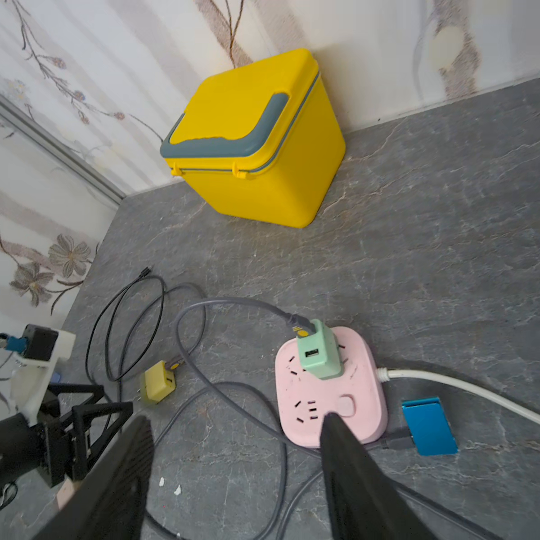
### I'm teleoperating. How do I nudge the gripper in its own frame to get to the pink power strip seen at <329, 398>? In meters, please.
Right by 0.091 m, down by 0.145 m and forward by 0.140 m

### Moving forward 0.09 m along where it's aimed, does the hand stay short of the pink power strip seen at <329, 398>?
Yes

